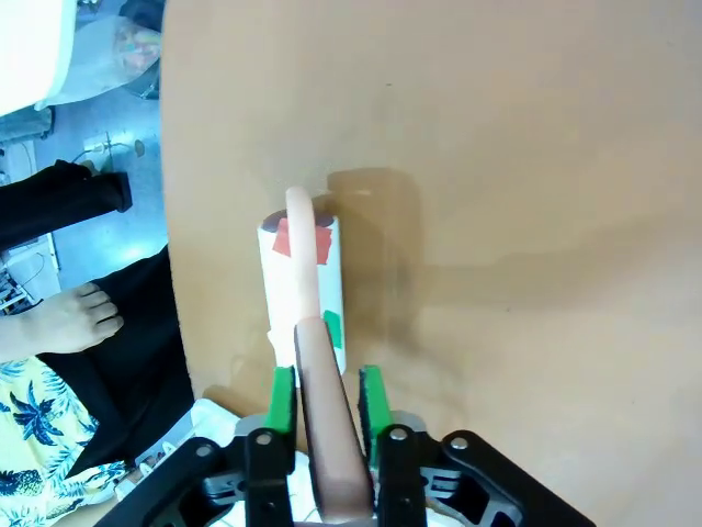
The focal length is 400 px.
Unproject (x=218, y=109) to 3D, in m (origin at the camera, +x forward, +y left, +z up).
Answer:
(0.248, 0.090, 0.110)

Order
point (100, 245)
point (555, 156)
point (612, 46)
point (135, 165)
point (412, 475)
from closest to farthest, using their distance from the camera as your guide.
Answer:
point (412, 475) → point (612, 46) → point (555, 156) → point (135, 165) → point (100, 245)

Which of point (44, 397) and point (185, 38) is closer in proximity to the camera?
point (185, 38)

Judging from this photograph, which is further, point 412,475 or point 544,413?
point 544,413

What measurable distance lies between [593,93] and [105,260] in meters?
2.546

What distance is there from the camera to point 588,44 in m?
0.134

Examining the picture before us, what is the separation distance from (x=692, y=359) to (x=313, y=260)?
219mm

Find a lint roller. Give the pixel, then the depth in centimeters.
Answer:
[306,291], 19.0 centimeters

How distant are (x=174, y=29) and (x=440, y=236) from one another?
238mm

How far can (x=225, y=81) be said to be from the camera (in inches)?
9.34

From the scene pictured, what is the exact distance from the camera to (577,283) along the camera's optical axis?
0.186 metres

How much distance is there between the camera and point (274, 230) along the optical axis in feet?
0.696

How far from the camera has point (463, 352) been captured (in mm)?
241

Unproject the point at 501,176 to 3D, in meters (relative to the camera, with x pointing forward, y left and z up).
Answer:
(0.185, -0.074, 0.047)

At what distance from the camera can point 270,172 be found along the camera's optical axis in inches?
9.97

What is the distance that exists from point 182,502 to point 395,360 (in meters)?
0.201

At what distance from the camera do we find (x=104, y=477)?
57.3cm

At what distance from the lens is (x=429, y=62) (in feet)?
0.579
